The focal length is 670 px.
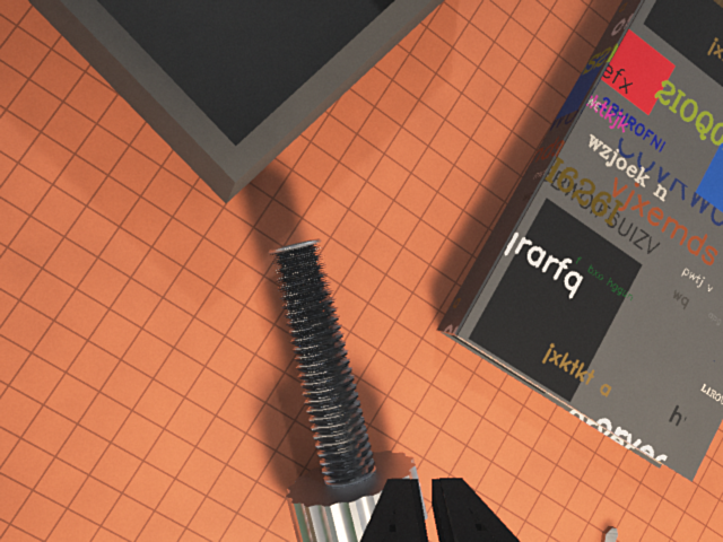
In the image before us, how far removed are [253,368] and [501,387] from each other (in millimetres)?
104

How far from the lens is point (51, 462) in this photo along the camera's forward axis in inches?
9.49

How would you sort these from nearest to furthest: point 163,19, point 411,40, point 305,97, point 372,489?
point 305,97 < point 372,489 < point 163,19 < point 411,40

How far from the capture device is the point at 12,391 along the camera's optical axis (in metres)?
0.238

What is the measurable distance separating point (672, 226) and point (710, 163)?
0.033 meters

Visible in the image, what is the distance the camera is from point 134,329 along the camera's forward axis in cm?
24.8

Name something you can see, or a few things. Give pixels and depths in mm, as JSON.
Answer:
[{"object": "bolt", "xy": [332, 411], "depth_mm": 234}, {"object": "book", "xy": [619, 243], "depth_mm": 274}]

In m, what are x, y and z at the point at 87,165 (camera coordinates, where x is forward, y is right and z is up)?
(0.245, -0.100, 0.038)

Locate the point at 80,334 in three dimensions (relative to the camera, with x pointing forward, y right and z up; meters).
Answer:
(0.244, -0.102, -0.023)

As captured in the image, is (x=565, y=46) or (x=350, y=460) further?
(x=565, y=46)

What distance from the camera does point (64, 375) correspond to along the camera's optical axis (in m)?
0.242

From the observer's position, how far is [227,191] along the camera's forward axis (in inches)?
8.87

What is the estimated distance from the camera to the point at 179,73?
0.250 m

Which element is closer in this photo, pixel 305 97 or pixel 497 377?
pixel 305 97

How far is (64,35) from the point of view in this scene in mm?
236

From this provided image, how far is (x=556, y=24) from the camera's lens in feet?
0.955

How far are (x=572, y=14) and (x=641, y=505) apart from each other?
0.717ft

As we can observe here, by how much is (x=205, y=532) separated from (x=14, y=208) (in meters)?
0.138
